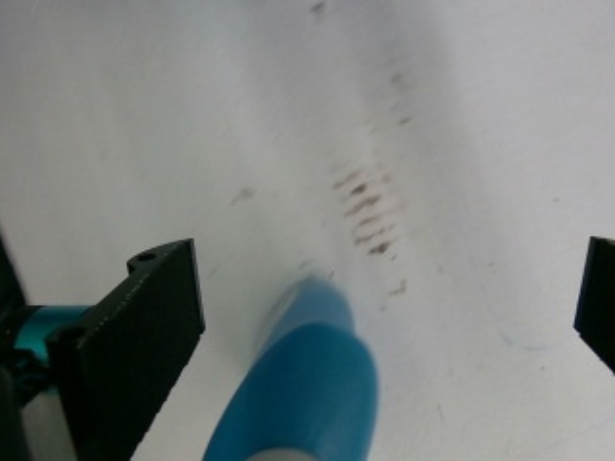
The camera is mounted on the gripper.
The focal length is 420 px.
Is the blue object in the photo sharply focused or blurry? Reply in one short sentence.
The blue object looks blurry.
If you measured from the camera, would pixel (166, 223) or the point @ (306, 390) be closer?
The point @ (306, 390).
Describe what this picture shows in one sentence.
A rounded blue object lies over a scuffed white surface, with black gripper fingers at the left and right edges.
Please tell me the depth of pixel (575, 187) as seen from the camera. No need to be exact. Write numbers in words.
Twelve inches.
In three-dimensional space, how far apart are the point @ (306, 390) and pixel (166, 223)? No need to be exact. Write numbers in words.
Eight inches.
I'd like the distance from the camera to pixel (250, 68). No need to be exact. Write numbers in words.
Twelve inches.
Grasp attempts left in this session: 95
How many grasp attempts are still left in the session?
95 grasp attempts
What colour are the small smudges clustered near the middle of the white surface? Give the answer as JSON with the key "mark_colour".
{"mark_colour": "brown"}
